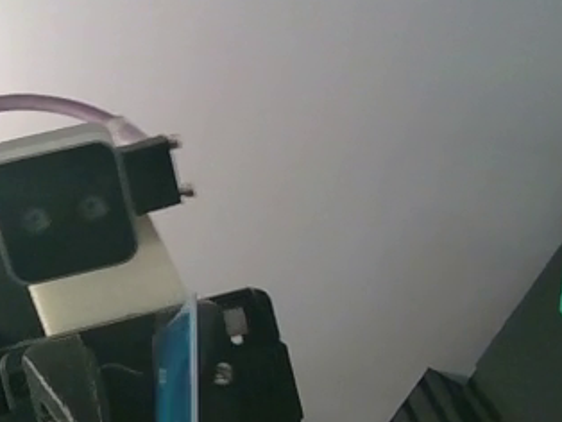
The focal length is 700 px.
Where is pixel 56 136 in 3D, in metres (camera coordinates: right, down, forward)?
(-0.068, -0.023, 0.206)

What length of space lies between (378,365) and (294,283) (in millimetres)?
127

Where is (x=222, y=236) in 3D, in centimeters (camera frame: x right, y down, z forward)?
(-5.8, 2.6, 69.6)

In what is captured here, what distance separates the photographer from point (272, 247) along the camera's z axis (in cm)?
70.3

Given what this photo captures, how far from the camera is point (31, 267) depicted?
8.25 inches

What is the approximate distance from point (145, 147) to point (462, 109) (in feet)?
1.703

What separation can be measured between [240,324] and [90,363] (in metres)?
0.061

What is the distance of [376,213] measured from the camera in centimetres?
70.1

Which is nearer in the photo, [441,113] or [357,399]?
[441,113]

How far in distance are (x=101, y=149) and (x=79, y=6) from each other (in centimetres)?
47.9

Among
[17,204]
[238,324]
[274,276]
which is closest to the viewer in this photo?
[17,204]

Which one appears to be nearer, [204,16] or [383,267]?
[204,16]

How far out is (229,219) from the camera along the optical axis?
69.3 cm

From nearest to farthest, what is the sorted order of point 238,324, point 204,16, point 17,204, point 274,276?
point 17,204
point 238,324
point 204,16
point 274,276

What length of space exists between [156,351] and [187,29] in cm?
48.4

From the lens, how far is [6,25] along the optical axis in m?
0.631

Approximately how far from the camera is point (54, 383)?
187 mm

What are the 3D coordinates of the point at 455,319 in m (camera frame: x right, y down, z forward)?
(0.173, 0.110, 0.733)

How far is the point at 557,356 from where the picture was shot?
0.578 m

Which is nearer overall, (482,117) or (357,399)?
(482,117)

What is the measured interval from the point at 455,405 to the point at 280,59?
35.8 cm

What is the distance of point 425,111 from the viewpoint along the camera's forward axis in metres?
0.682

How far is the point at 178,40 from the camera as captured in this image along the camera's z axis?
64.9 cm
